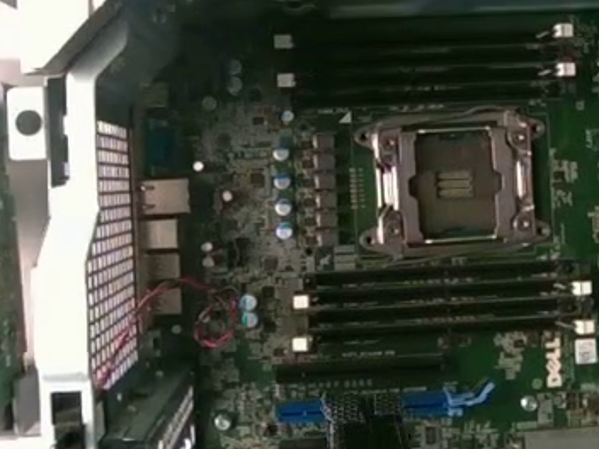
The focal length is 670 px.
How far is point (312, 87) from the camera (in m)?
0.359
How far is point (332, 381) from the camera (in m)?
0.358
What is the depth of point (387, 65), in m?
0.362
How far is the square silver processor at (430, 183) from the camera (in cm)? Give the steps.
True span ≈ 8.3 cm
Edges: (376, 187), (531, 178)
Span in the image = √((531 − 376)² + (187 − 178)²) = 155 px
Depth = focal length × true span / span in the image = 670 × 8.3 / 155 = 35.9 cm
